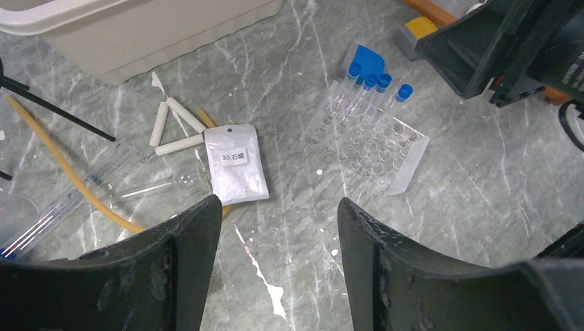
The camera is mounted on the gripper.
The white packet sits 18.5 centimetres from the gripper's fingertips.
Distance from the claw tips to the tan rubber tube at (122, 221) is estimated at 22.5 centimetres.
